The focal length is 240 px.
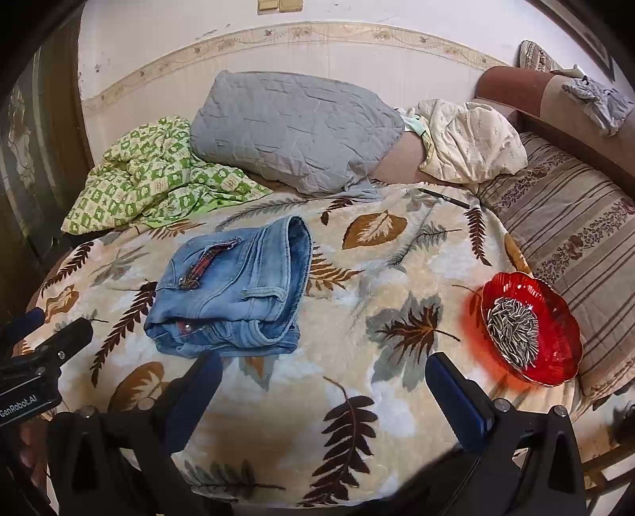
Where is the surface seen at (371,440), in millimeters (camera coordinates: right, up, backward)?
(50, -162, -204)

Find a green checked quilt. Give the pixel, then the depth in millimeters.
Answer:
[155, 175], 475 millimeters

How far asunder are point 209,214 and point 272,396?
1.532 feet

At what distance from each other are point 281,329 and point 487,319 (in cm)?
28.3

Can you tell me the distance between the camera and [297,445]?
20.2cm

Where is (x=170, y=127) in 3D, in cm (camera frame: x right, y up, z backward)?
(-48.5, 49.1, -56.2)

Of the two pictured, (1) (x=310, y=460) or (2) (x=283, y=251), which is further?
(2) (x=283, y=251)

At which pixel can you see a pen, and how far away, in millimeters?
(445, 197), 576 millimeters

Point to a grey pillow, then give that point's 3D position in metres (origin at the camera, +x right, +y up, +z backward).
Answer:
[294, 127], at (-0.066, 0.371, -0.513)

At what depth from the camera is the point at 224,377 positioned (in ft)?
0.82

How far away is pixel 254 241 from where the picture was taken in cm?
32.3

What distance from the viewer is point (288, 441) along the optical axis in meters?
0.20

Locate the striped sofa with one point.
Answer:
(572, 222)

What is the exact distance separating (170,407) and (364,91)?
736 mm

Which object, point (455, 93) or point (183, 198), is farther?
point (455, 93)

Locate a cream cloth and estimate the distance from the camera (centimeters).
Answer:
(468, 139), 54.1 centimeters

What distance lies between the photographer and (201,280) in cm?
28.0

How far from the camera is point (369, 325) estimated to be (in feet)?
0.96

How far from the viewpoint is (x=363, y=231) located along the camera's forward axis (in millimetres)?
468

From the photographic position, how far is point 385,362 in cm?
26.3

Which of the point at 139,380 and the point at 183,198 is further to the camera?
the point at 183,198

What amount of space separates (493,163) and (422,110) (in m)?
0.31
